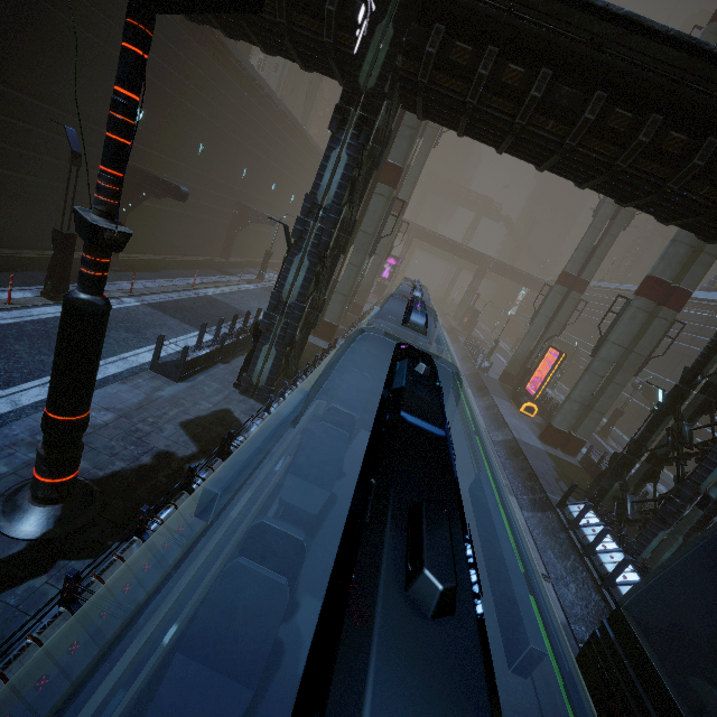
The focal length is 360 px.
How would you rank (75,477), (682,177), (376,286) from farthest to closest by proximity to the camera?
(376,286)
(682,177)
(75,477)

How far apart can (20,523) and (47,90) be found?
17042 millimetres

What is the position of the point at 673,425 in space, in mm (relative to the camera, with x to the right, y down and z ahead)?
(11278, 2384, 12820)

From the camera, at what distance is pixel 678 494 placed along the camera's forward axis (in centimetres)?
1067

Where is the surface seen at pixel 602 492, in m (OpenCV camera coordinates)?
(9.28, 5.10, 13.66)

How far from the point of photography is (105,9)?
47.8 ft

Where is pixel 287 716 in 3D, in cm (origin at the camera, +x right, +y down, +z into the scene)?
(-49, 247, 248)

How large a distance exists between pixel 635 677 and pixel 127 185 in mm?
24761

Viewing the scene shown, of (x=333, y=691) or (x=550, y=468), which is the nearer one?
(x=333, y=691)

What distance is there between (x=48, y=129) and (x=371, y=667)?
69.4 feet

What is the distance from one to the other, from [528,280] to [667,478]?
42126mm

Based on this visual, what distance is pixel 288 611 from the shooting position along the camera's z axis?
3.13m

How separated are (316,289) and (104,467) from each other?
7684mm

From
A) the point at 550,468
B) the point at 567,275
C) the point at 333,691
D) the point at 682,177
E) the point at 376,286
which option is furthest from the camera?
the point at 376,286

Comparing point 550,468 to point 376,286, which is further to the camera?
point 376,286

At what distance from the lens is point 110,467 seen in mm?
7414

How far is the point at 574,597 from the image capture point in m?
10.6

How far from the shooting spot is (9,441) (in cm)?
702

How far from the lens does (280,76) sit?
45344 millimetres

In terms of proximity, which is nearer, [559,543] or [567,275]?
[559,543]

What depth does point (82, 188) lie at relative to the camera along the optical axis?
17.0 metres

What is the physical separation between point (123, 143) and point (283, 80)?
5253 cm

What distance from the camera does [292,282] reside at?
36.0 feet
